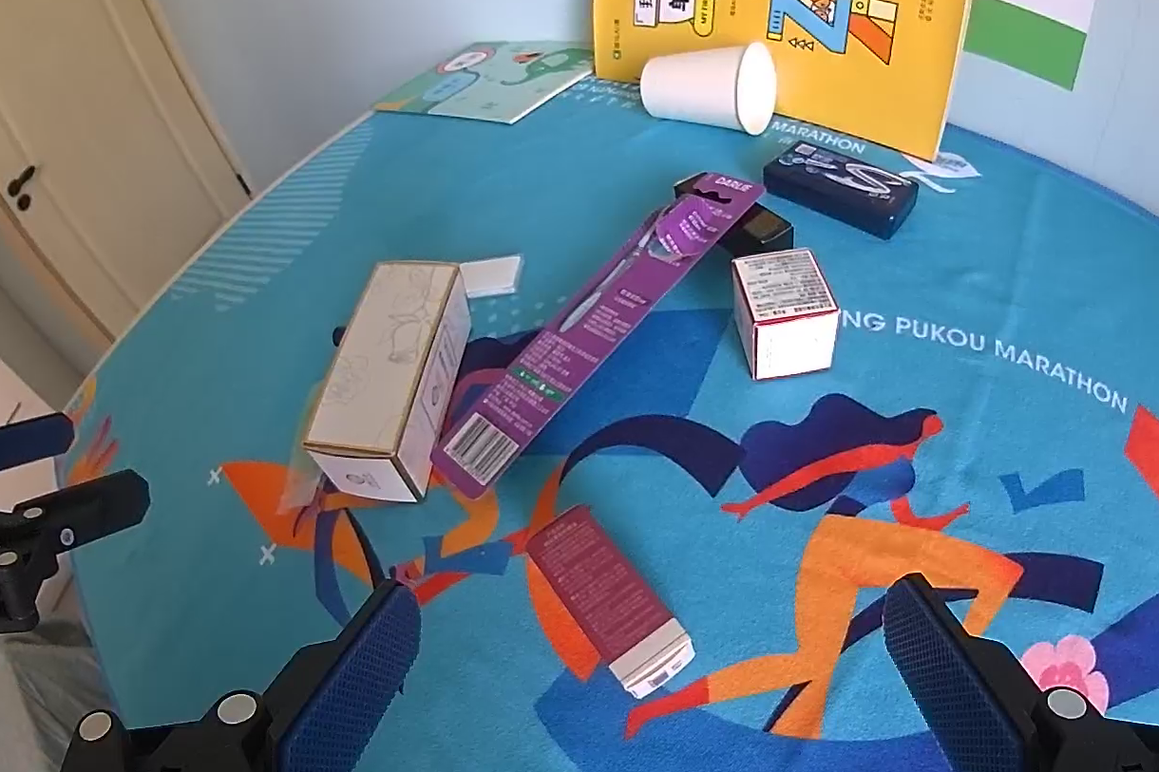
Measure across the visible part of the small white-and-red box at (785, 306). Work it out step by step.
Physical size ≈ 5.8 cm
Endpoints: (776, 252), (797, 373)
Size in the image = sqrt((797 - 776)^2 + (373 - 252)^2) = 123 px
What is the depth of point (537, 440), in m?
0.273
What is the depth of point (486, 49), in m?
0.595
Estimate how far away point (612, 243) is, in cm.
34.4
